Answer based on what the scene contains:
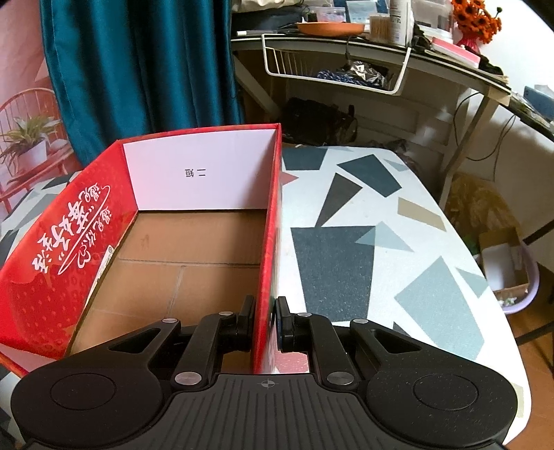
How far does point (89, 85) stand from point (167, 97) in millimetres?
196

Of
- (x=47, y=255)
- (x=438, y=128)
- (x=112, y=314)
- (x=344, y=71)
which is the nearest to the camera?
(x=47, y=255)

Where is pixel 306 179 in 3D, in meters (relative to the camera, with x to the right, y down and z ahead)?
(0.068, -0.108, 0.438)

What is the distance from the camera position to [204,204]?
1.170 feet

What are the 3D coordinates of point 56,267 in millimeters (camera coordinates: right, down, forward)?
(-214, 25, 197)

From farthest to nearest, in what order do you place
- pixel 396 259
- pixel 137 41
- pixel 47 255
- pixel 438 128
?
pixel 438 128 → pixel 137 41 → pixel 396 259 → pixel 47 255

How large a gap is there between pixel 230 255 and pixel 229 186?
9.8 centimetres

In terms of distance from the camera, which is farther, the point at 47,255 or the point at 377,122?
the point at 377,122

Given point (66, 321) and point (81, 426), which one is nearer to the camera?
point (81, 426)

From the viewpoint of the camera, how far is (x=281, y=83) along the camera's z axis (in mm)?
965

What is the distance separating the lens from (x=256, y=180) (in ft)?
1.096

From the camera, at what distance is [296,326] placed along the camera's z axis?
96 mm

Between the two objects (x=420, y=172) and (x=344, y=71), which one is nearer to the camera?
(x=344, y=71)

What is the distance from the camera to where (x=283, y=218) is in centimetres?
36.3

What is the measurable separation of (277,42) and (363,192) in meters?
0.441

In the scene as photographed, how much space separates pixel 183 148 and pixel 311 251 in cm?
20.9

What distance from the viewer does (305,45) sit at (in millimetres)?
481

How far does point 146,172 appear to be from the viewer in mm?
326

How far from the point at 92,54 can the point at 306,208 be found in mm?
546

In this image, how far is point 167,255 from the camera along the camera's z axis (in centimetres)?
31.1

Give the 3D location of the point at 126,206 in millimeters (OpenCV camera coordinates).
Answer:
(-203, -51, 332)

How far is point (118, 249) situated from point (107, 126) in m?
0.376

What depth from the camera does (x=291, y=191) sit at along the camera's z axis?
412 millimetres
